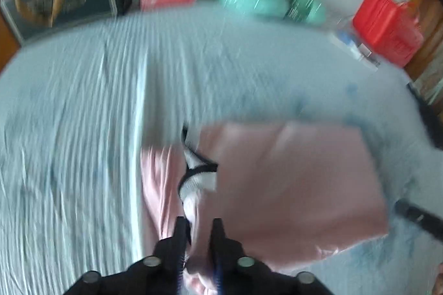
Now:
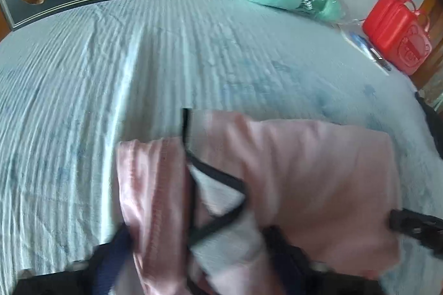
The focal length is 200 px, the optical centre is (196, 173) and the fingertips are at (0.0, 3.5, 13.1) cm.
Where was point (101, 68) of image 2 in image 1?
[117, 88]
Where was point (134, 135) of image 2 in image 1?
[150, 143]
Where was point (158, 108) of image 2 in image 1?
[167, 122]
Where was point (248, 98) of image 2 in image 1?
[236, 108]
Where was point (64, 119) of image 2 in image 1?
[93, 133]
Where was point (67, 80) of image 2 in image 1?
[90, 100]
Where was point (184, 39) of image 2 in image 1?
[183, 60]
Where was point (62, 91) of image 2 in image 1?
[87, 109]
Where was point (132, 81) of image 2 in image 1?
[145, 100]
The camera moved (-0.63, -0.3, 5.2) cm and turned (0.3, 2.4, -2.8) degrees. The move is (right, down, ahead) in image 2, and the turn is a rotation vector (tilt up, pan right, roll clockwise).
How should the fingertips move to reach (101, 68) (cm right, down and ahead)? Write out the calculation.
Match in image 1: (117, 88)
Lens distortion: too large to triangulate
Depth by eye: about 16.2 cm
Right of the camera: about -9.5 cm
Down from the camera: about -10.5 cm
From the fingertips = (right, down, depth) - fingertips = (-9.5, -10.5, 16.2) - (0.0, 3.5, 13.1) = (-9.5, -14.0, 3.1) cm
Between the fingers? no
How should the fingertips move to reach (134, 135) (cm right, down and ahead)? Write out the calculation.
Match in image 1: (150, 143)
Lens distortion: small
Without the rotation = (150, 143) rotated by (-0.3, -2.4, 2.8) degrees = (143, 141)
Disparity in x = 143 - 134 = 9 px, too small to triangulate
Depth by eye: about 14.0 cm
Right of the camera: about -4.6 cm
Down from the camera: about -2.8 cm
From the fingertips = (right, down, depth) - fingertips = (-4.6, -2.8, 14.0) - (0.0, 3.5, 13.1) = (-4.6, -6.3, 0.9) cm
Between the fingers? no
